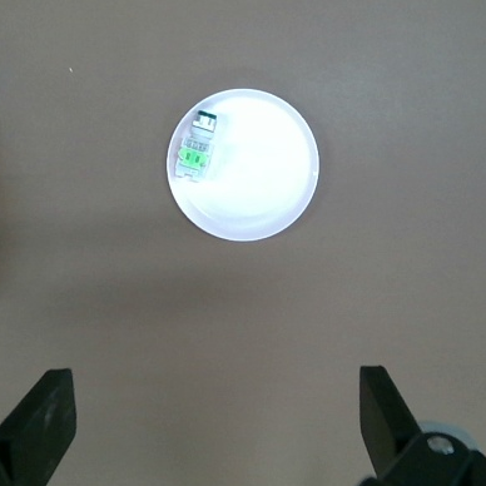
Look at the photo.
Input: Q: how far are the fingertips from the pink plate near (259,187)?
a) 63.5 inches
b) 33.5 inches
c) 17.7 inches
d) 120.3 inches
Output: c
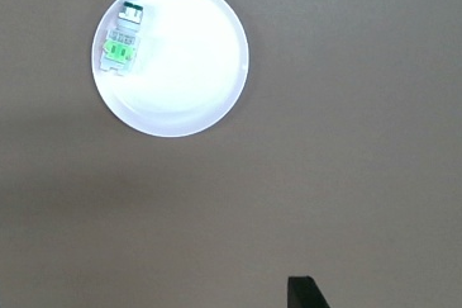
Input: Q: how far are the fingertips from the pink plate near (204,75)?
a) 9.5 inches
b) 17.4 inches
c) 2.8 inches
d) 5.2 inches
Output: b
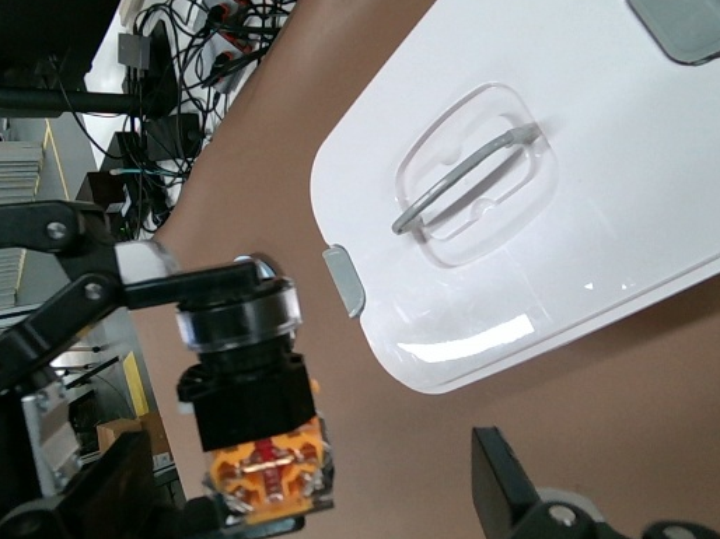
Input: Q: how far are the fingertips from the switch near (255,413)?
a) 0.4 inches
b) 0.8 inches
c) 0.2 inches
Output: b
